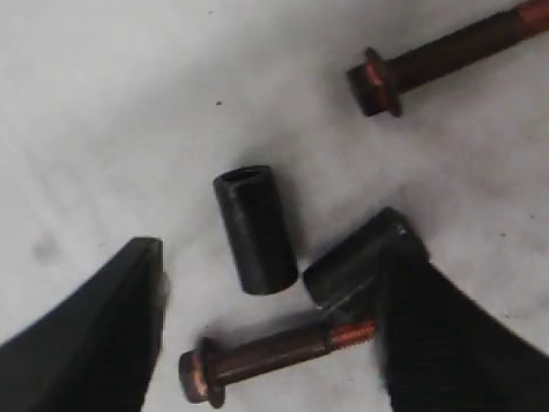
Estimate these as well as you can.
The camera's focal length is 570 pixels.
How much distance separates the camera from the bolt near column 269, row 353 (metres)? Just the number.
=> 0.176
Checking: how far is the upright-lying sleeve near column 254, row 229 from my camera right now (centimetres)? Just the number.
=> 16.1
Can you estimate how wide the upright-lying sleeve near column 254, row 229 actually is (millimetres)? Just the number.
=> 18
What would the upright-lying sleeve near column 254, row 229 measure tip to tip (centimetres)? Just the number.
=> 3.7
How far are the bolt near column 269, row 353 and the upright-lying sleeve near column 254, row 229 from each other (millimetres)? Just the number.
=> 43
